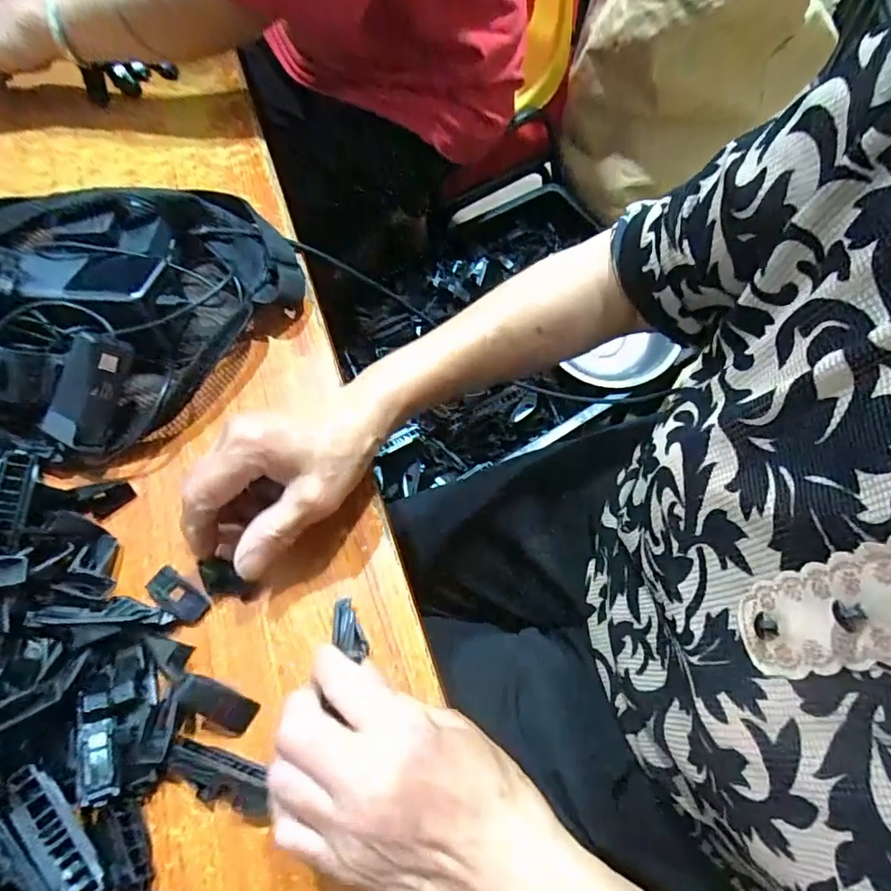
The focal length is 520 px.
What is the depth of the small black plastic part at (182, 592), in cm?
32.3
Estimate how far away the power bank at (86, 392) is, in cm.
34.4
